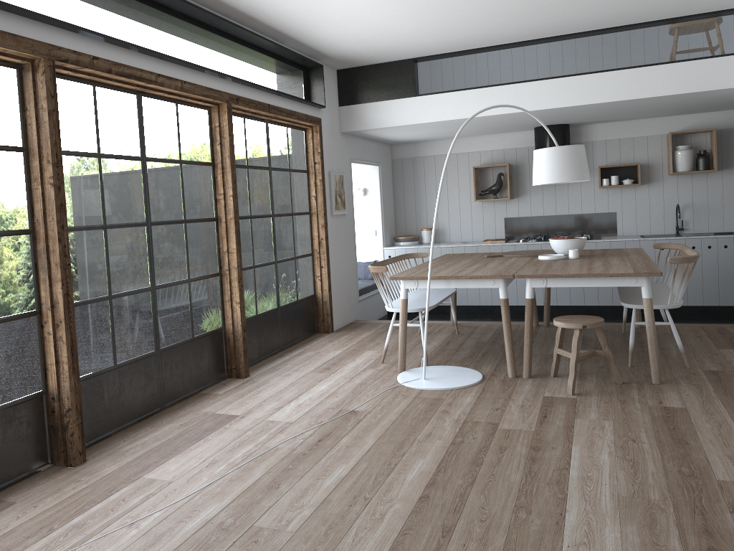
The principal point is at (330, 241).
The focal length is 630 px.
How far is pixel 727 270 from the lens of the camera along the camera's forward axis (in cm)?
690

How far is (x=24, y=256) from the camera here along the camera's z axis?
331cm

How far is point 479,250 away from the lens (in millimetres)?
7917

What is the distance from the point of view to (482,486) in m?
2.87

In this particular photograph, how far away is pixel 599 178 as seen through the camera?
25.0 ft

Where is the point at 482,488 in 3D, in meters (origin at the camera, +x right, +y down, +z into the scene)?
(0.69, 1.11, 2.84)

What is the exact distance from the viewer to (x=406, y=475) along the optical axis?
9.94ft

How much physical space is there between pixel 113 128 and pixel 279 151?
2.25 metres

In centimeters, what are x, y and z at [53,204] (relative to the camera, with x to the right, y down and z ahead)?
(-146, -20, 333)

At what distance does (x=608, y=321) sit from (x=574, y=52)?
9.72 ft

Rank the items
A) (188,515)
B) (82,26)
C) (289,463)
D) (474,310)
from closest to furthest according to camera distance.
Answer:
(188,515)
(289,463)
(82,26)
(474,310)

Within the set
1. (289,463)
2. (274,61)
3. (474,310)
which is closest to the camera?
(289,463)

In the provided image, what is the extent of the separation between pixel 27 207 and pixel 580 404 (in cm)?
340

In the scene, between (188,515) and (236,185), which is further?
(236,185)

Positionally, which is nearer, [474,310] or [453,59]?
[453,59]

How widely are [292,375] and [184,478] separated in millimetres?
1923

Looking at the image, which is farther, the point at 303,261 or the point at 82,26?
the point at 303,261

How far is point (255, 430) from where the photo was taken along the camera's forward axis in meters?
3.79

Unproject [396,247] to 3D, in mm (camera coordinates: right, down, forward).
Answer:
(874, 74, 8352)

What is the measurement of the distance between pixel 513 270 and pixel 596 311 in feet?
10.7

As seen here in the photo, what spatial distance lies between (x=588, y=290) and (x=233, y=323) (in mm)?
4512

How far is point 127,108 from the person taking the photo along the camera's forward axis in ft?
13.4

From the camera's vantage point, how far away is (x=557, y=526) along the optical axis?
2476 millimetres
